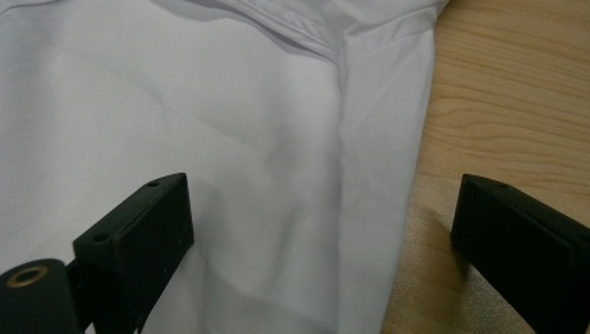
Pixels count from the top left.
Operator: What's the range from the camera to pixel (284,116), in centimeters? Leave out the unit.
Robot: 11.8
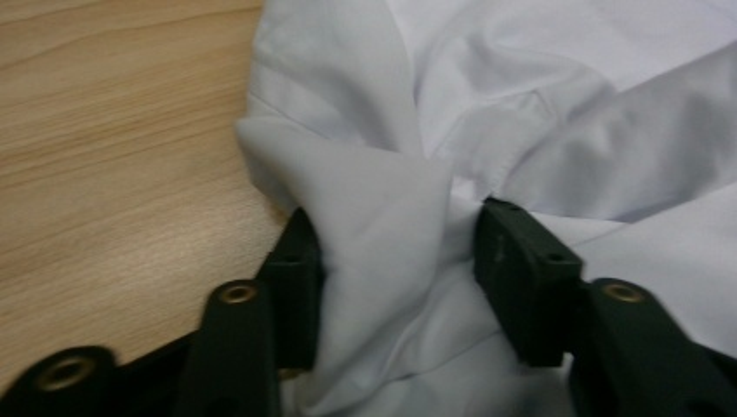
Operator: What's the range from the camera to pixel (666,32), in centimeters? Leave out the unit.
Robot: 14.1
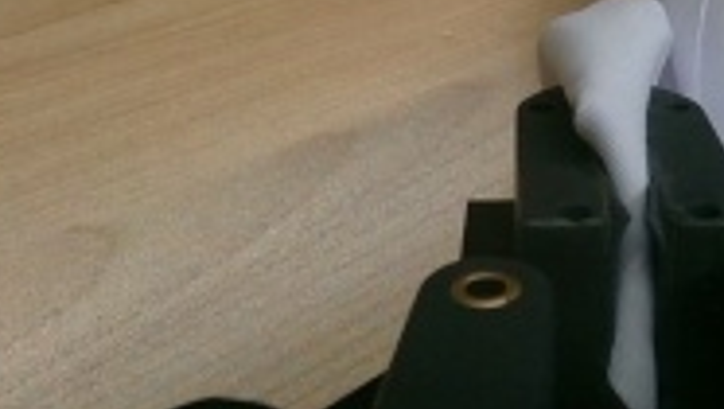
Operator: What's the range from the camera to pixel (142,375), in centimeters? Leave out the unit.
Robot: 16.1
